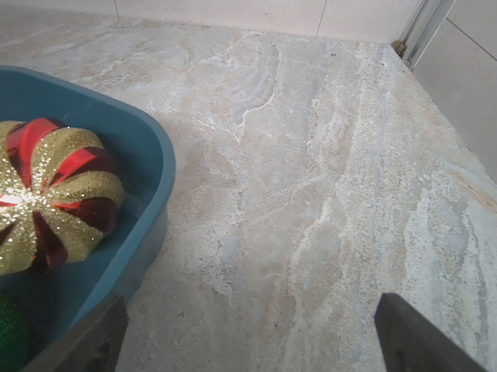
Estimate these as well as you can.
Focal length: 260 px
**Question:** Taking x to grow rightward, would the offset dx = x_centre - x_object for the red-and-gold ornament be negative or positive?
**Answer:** positive

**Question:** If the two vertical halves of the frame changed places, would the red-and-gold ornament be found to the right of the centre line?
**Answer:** yes

